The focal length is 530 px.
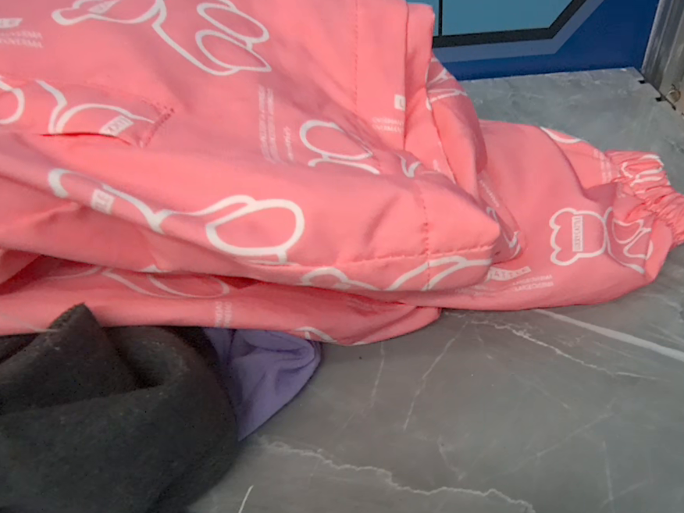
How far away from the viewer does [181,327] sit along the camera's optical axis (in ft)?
0.586

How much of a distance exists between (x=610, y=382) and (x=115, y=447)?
0.179 metres

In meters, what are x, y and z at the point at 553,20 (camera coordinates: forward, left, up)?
(0.433, -0.175, 0.178)

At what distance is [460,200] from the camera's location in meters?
0.155

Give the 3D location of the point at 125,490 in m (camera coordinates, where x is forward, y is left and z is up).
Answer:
(0.138, 0.055, -0.057)

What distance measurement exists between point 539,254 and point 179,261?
0.144 meters

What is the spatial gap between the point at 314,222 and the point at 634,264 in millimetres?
158

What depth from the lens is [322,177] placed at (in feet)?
0.512

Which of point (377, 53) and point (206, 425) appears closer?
point (206, 425)

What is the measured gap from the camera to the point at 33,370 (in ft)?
0.435

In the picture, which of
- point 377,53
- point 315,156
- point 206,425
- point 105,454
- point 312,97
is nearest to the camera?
point 105,454

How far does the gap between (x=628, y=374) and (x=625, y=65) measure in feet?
1.133

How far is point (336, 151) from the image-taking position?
18.4 cm

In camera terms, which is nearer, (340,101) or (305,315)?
(305,315)

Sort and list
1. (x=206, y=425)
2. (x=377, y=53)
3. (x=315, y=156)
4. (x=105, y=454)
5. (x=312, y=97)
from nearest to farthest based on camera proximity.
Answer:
(x=105, y=454), (x=206, y=425), (x=315, y=156), (x=312, y=97), (x=377, y=53)

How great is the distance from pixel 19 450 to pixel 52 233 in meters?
0.055

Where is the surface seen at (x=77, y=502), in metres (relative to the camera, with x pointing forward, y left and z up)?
(0.132, 0.063, -0.057)

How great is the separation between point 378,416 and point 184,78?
130 millimetres

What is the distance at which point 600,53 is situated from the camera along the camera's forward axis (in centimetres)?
44.7

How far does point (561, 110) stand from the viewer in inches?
14.34

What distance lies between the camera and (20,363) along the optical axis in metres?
0.132

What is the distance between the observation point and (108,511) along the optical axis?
0.140m

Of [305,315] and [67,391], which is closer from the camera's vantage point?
[67,391]
